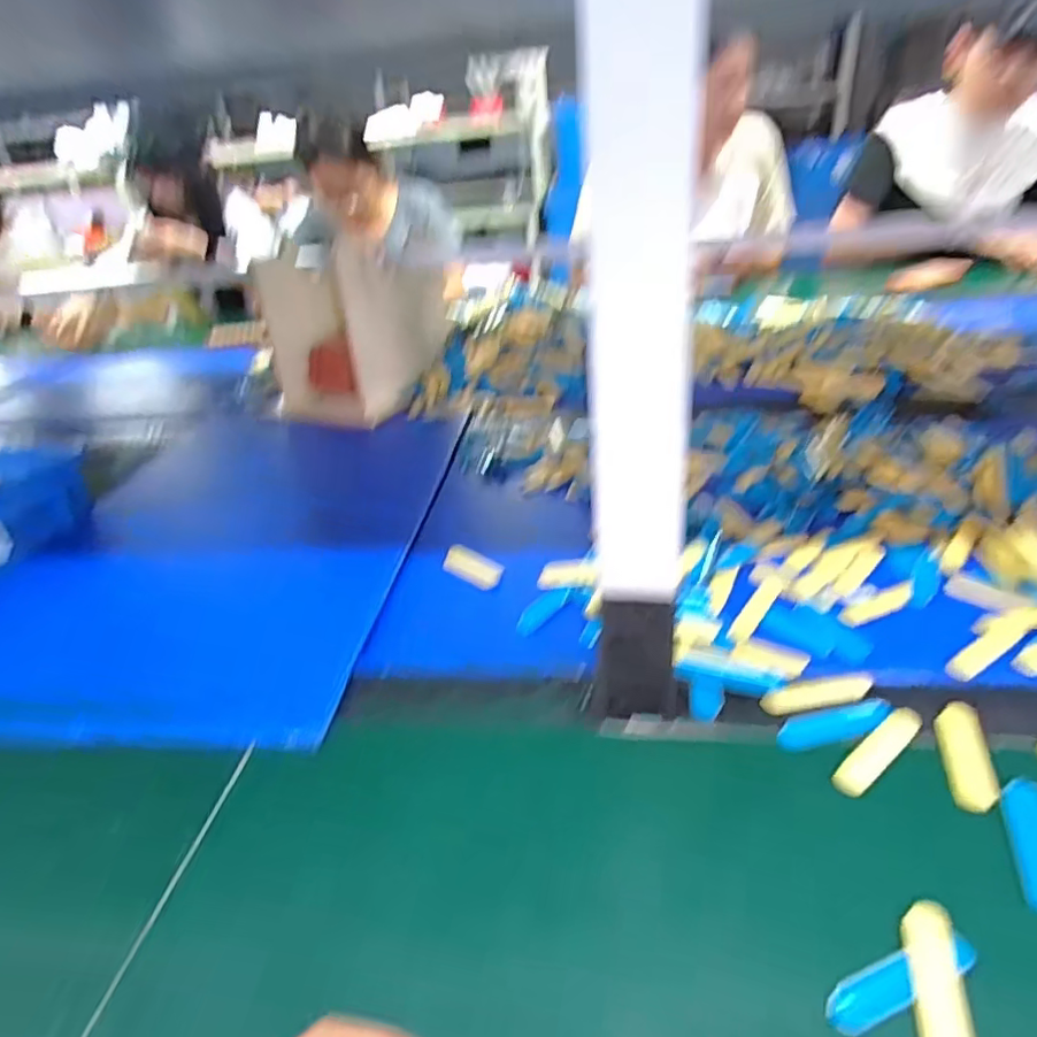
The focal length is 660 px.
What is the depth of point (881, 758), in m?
0.345
